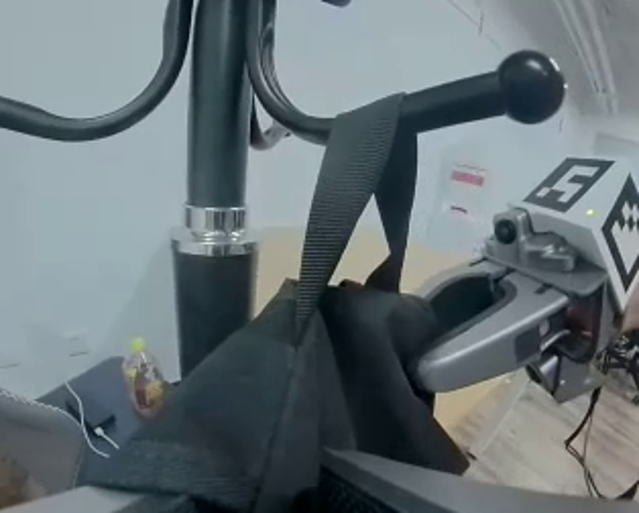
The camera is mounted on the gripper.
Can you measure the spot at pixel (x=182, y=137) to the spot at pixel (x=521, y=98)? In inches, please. 42.8 in
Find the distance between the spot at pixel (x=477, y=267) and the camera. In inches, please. 9.3 in
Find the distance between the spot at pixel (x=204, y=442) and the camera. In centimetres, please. 7.7 cm
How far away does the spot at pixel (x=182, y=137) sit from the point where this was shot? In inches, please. 37.8 in
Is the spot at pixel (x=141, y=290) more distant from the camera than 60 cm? Yes
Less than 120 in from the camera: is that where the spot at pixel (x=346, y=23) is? Yes
